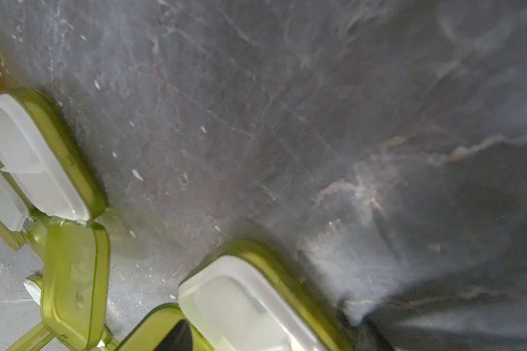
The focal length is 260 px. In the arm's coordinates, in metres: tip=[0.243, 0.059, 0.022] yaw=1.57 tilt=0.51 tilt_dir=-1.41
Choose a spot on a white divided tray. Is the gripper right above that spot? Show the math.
White divided tray: pixel (255, 331)
Where the gripper would land: (280, 330)
Offset right in the picture ≈ -0.012 m
Offset up in the picture ≈ -0.010 m
Picture right, in the arm's axes = (cos(yaw), sin(yaw)) = (cos(1.57), sin(1.57)) = (0.001, 1.000)
Picture up, in the arm's axes = (-sin(yaw), cos(yaw)) = (-1.000, 0.001)
Move = offset right × picture right + offset up × picture up = -0.012 × (0.001, 1.000) + (-0.010) × (-1.000, 0.001) = (0.010, -0.012) m
Target = tip + move = (0.243, 0.059) + (0.010, -0.012) = (0.253, 0.047) m
Length of the move = √(0.010² + (-0.012)²) = 0.016 m
Lined up (within 0.02 m)? 0.016 < 0.02, so yes
